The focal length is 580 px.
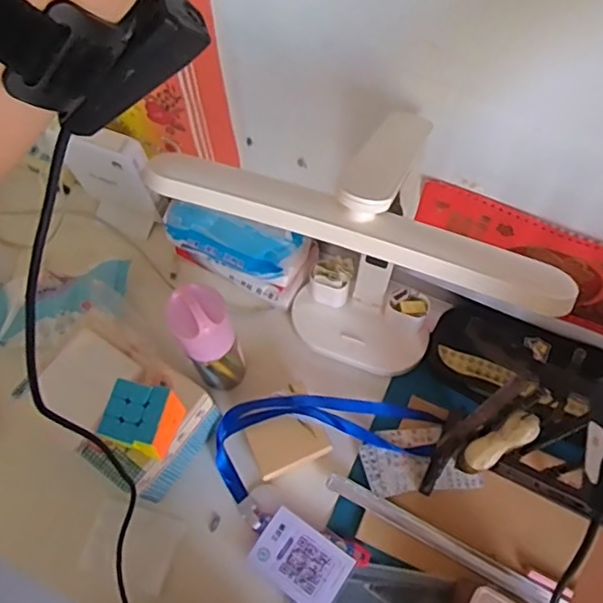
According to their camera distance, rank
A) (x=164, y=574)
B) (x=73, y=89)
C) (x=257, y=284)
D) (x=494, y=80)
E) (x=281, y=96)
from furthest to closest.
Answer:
(x=257, y=284), (x=164, y=574), (x=281, y=96), (x=494, y=80), (x=73, y=89)

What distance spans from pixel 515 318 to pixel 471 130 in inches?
10.65

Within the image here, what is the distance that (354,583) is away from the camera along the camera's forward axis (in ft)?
2.00

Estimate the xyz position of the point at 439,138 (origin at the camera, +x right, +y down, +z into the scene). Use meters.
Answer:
(0.121, -0.143, 0.505)

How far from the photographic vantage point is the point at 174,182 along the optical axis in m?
0.35

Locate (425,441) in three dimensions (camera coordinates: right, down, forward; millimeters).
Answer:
(143, 161, 663)

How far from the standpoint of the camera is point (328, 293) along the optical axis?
706 mm

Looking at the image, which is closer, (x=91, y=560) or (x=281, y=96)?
(x=281, y=96)

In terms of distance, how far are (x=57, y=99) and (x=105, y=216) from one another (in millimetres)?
622

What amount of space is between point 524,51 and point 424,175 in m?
0.16

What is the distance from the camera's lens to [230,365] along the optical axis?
63.4 cm

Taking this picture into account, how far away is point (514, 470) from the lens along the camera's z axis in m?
0.58

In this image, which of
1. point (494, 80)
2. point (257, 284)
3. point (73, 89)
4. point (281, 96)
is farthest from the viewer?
point (257, 284)

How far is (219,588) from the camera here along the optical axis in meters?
0.61

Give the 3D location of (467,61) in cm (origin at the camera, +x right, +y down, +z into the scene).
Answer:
(12.4, -17.9, 43.0)

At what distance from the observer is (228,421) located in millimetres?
644

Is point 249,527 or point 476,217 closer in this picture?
point 476,217

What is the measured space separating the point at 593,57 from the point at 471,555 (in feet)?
1.62

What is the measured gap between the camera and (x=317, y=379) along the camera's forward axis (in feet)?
2.31

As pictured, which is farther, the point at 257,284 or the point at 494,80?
the point at 257,284

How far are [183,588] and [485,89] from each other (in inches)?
22.23

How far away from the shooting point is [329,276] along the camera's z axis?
0.66 meters

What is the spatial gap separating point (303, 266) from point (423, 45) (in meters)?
0.32
